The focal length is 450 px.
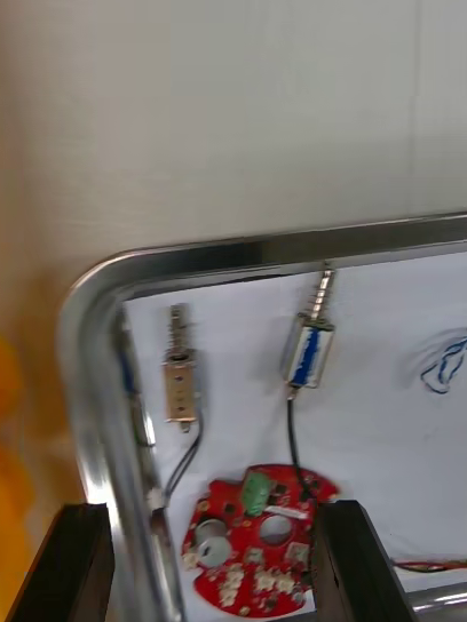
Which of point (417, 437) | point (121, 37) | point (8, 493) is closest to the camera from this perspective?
point (121, 37)

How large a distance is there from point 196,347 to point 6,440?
10.3 centimetres

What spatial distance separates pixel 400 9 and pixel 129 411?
0.204 metres

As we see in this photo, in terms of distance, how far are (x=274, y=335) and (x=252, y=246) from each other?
0.191ft

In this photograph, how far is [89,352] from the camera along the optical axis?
0.585 feet

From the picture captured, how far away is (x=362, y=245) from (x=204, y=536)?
0.516 ft

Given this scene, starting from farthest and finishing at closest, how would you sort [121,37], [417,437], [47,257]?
[417,437]
[47,257]
[121,37]

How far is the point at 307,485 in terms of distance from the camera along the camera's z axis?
0.782 feet

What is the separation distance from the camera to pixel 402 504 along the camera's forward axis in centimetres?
25.5

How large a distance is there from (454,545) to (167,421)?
0.197 meters

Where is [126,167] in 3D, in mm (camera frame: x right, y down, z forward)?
(-44, -59, 181)

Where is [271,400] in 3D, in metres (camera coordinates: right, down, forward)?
(0.019, 0.044, 0.222)

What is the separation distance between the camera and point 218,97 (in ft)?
0.584

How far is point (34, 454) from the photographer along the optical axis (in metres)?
0.215

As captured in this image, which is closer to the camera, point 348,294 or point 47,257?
point 47,257

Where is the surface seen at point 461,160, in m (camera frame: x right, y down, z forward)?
(0.100, -0.066, 0.200)

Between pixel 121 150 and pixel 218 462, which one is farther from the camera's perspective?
pixel 218 462

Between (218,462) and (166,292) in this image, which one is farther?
(218,462)

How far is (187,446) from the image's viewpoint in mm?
223

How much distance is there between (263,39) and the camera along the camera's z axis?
0.174 m

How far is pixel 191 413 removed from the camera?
0.202 m

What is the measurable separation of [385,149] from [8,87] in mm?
155

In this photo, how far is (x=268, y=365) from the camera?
0.215 meters
